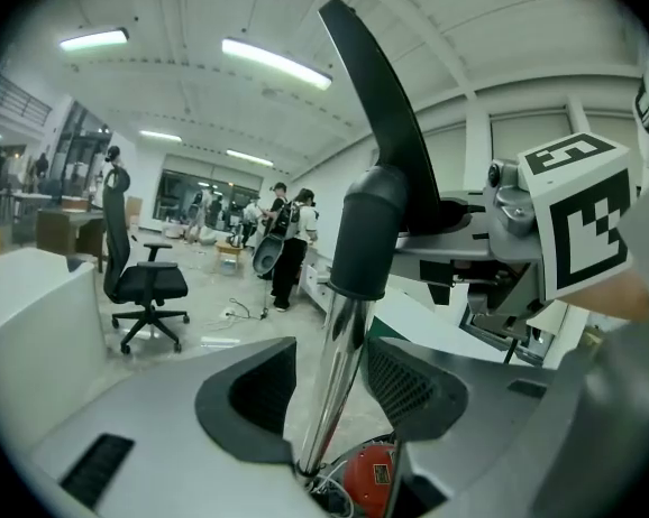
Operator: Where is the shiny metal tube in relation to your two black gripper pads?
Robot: The shiny metal tube is between your two black gripper pads.
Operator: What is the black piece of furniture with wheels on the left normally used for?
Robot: Sitting on
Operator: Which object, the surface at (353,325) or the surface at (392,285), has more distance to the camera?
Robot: surface at (392,285)
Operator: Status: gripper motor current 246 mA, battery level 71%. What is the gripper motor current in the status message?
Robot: The gripper motor current is 246 mA.
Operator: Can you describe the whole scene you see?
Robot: You are looking into a large, bright white room through a wide-angle lens, with a shiny metal tube and a long black piece held close in front of you. A black office chair stands on the left, and several people are standing further back. Long lights hang on the ceiling, and a white block with black square markers is on the right.
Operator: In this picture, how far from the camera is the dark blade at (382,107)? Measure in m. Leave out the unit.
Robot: 0.07
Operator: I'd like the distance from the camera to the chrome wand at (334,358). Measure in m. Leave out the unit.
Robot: 0.10
